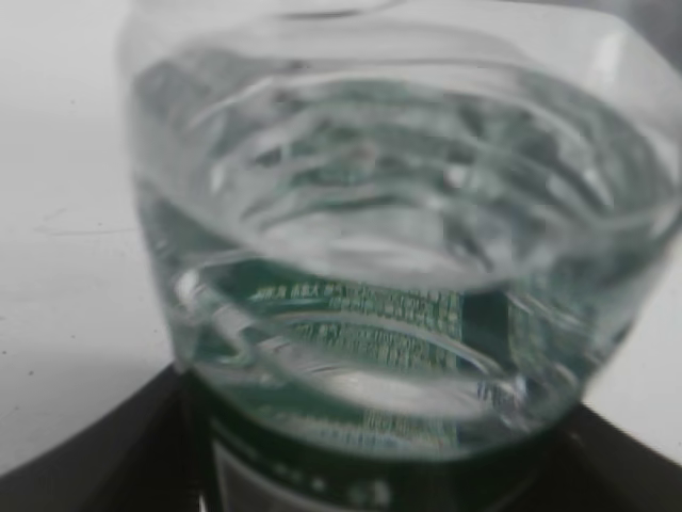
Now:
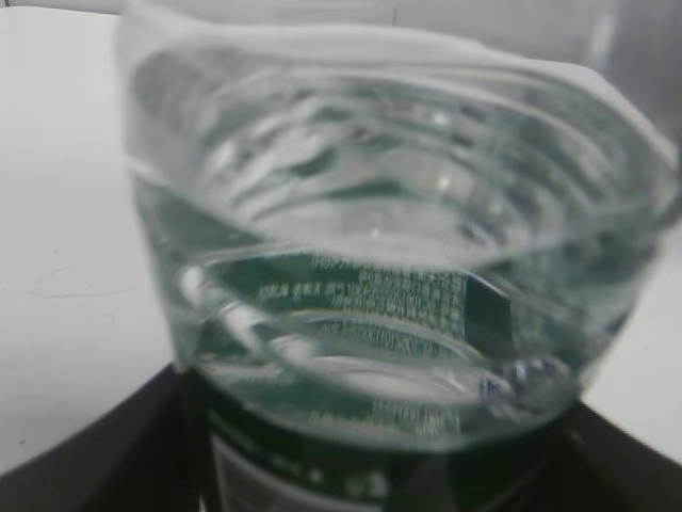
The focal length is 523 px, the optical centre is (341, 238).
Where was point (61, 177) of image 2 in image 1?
[68, 130]
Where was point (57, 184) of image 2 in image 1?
[64, 136]
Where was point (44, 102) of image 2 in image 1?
[49, 55]
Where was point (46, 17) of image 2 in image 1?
out of view
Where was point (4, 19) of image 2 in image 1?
out of view
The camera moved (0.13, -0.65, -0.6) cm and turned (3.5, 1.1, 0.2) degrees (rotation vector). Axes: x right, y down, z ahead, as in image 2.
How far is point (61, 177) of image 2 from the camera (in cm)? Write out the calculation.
In image 1: (68, 130)
Lens distortion: small
With the camera's turn undone = (68, 130) rotated by (-3.5, -1.1, -0.2) degrees = (58, 163)
Parallax in y = 163 - 177 = -14 px
Pixels from centre = 163 - 238 = -75 px
Depth = (focal length · move down - pixels from centre · move ahead) / parallax = (523 · (-0.65) - (-75) · (-0.6)) / (-14) = (-339.95 - 45) / (-14) = -384.95 / (-14) = 27.5 cm
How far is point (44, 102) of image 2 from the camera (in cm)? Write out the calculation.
In image 1: (49, 55)
Lens distortion: small
With the camera's turn undone = (49, 55) rotated by (-3.5, -1.1, -0.2) degrees = (41, 89)
Parallax in y = 89 - 102 = -13 px
Pixels from centre = 89 - 238 = -149 px
Depth = (focal length · move down - pixels from centre · move ahead) / parallax = (523 · (-0.65) - (-149) · (-0.6)) / (-13) = (-339.95 - 89.4) / (-13) = -429.35 / (-13) = 33.0 cm
